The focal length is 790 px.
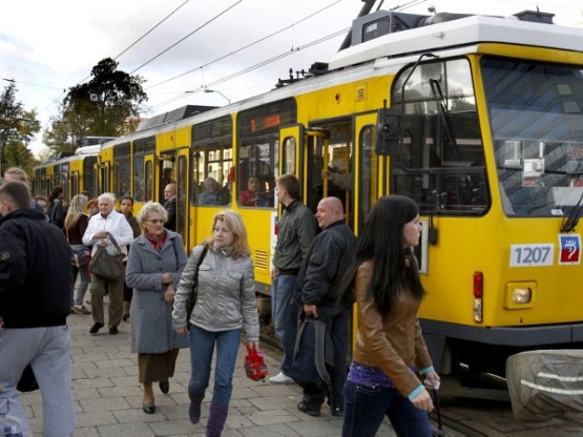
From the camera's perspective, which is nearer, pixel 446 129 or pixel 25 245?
pixel 25 245

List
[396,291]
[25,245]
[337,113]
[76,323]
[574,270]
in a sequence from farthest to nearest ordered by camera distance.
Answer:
[76,323], [337,113], [574,270], [25,245], [396,291]

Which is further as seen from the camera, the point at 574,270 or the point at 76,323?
the point at 76,323

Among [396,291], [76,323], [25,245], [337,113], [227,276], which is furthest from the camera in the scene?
[76,323]

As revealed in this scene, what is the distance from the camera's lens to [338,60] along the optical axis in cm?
795

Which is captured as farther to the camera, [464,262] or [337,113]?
[337,113]

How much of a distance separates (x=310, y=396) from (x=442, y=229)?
5.70ft

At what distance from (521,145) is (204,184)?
19.7ft

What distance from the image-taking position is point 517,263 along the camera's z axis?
6.18m

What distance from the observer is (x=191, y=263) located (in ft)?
18.1

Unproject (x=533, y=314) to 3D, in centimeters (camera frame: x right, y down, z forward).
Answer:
(191, 76, 629)

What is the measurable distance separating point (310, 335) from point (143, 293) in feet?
4.54

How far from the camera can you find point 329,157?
8.02 meters

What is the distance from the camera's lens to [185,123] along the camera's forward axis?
1273 cm

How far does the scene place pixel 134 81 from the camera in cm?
5146

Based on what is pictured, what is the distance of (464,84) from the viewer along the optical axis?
21.2ft

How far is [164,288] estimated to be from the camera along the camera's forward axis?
6295 mm

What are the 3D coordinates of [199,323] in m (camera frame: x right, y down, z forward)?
(-0.64, 0.73, 5.50)

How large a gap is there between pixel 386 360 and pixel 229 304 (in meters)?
2.07

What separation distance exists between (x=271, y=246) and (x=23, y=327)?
4.71 meters

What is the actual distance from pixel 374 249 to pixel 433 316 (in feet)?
9.65

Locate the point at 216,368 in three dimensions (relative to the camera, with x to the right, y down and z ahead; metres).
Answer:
(-0.52, 1.04, 5.49)

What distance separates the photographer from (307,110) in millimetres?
8402
